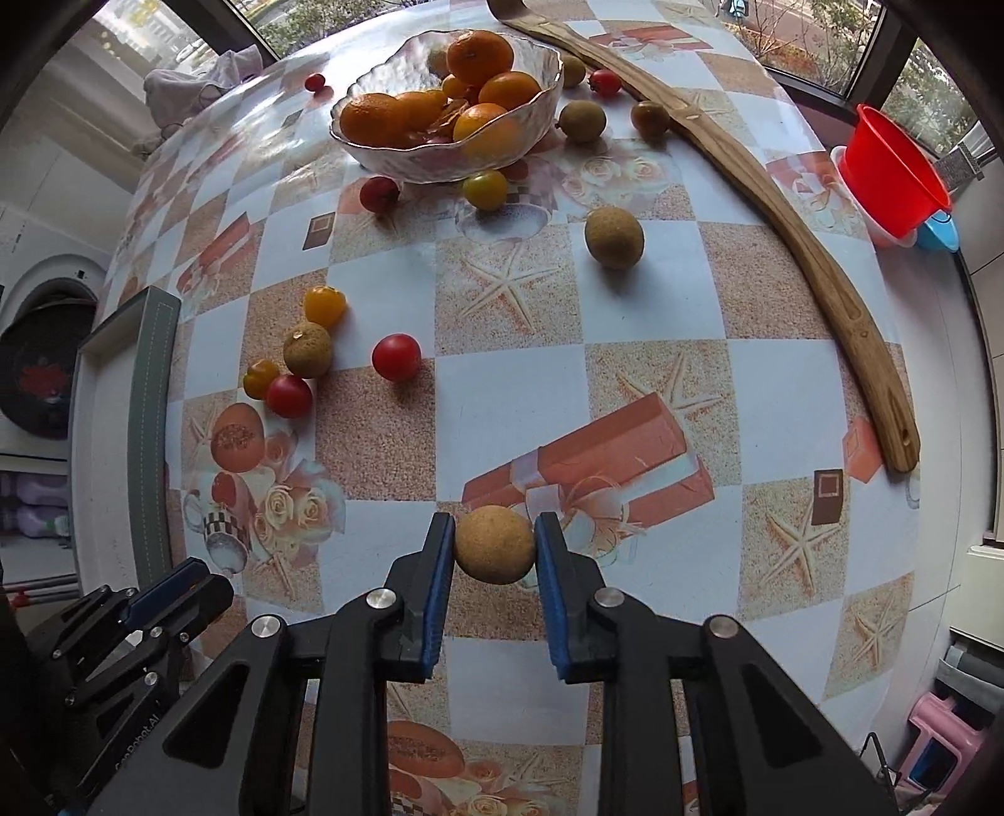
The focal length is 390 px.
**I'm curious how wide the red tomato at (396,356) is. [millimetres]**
22

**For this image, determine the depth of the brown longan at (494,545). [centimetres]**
10.7

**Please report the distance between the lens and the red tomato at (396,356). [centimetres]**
15.5

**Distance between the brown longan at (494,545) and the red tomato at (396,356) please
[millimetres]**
89

